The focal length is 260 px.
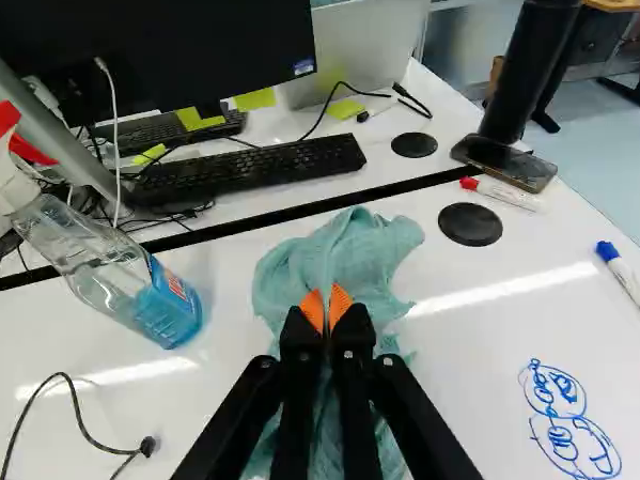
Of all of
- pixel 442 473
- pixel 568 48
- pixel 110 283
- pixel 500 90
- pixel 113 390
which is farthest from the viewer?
pixel 568 48

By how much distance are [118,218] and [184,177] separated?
0.443 ft

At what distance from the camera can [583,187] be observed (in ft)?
4.602

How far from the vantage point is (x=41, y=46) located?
0.329 m

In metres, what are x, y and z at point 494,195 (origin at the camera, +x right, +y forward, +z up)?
(0.279, 0.407, 0.072)

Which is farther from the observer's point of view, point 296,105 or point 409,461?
point 296,105

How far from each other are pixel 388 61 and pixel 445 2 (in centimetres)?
148.0

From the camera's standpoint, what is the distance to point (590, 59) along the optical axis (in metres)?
1.872

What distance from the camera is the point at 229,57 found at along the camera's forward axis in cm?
40.3

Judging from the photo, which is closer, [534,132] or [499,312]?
[499,312]

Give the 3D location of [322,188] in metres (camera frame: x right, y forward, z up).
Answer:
(0.004, 0.474, 0.094)

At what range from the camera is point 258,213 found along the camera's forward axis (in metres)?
0.454

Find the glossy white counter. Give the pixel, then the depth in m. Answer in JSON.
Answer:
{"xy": [495, 329], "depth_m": 0.285}

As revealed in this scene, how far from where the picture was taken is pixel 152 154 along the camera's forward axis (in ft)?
1.888

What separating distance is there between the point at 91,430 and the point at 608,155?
2523 mm

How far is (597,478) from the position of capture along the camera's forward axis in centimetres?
19.3

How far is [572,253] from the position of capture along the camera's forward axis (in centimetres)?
33.3

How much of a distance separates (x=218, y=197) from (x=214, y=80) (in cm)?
18.8
